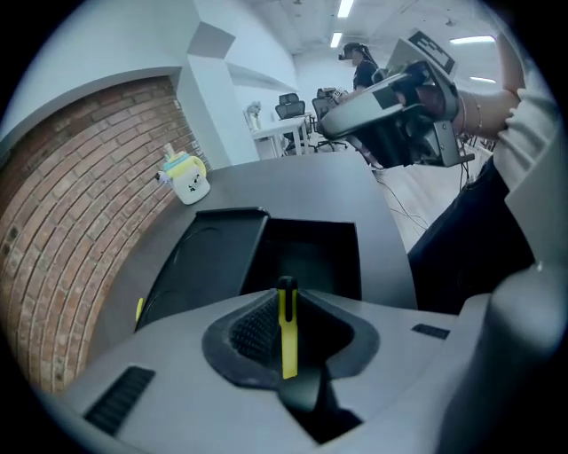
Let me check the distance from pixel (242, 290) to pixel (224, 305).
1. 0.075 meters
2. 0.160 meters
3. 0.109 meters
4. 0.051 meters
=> 4. 0.051 meters
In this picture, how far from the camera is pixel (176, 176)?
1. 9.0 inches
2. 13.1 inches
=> 2. 13.1 inches
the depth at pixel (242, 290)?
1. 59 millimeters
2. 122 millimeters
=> 2. 122 millimeters
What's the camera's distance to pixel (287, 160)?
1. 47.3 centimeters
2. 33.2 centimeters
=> 1. 47.3 centimeters
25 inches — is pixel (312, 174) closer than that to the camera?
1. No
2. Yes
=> 2. Yes
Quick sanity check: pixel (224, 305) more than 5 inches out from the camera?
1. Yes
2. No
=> 2. No
